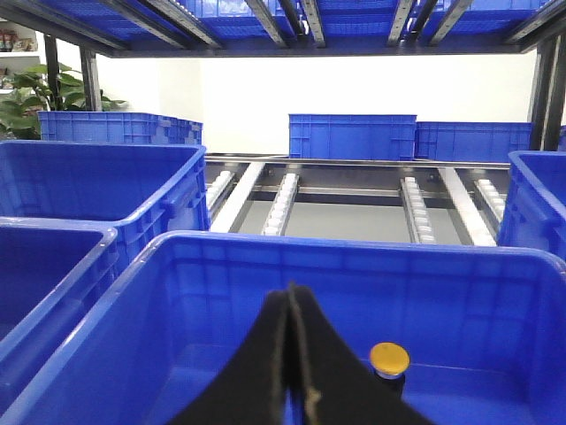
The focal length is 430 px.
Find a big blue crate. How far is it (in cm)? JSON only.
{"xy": [317, 136], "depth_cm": 151.8}
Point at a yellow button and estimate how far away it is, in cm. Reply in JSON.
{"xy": [390, 359], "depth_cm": 43.4}
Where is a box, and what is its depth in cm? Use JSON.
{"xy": [142, 190], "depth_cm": 86.9}
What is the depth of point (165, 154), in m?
0.83
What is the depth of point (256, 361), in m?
0.08
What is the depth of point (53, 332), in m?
0.39
